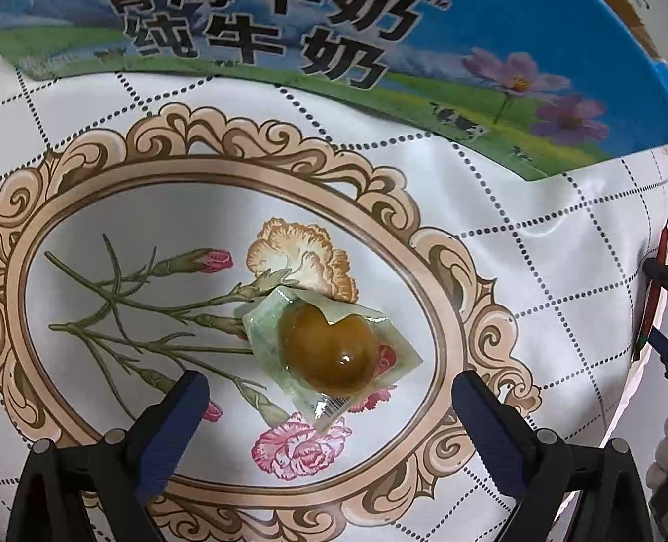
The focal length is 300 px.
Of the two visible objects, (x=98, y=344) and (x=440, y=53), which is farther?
(x=98, y=344)

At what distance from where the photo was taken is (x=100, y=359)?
0.10m

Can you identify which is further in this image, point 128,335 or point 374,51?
point 128,335

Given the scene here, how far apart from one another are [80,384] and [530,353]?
0.25m

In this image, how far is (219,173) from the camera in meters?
0.12

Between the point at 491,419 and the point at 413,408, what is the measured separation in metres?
0.08

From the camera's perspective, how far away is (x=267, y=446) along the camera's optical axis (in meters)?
0.12

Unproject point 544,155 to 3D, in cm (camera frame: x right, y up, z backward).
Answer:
(10.3, 5.7, -11.4)

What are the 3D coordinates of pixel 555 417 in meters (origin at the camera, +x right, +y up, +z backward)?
(0.157, -0.101, -0.154)

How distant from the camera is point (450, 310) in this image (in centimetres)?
14.7

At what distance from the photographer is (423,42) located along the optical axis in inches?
2.99

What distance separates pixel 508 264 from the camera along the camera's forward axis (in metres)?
0.15

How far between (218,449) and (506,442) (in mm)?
117

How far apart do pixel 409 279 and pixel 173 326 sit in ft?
0.36

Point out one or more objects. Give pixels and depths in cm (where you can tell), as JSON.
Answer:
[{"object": "clear green wrapper", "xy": [329, 351]}, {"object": "blue milk box", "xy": [327, 37], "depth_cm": 8.4}]

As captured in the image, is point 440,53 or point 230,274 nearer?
point 440,53

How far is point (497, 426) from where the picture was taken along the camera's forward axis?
0.229 feet

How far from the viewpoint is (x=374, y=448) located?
0.14 meters
